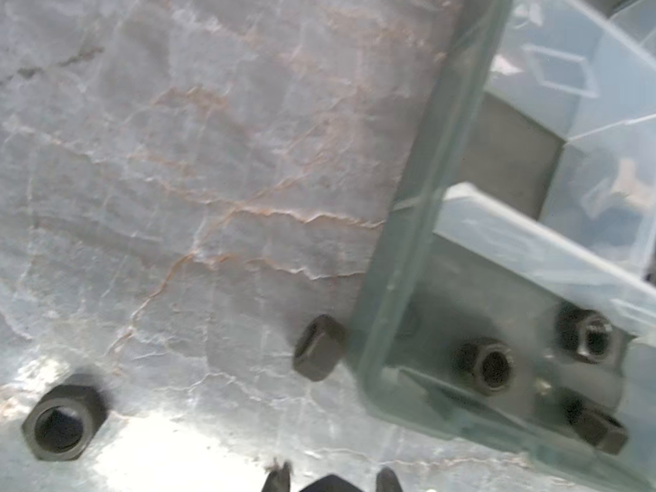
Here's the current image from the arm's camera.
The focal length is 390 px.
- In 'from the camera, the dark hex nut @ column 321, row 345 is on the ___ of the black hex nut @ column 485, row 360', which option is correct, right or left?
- left
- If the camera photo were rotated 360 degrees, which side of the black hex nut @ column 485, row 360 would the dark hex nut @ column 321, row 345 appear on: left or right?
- left
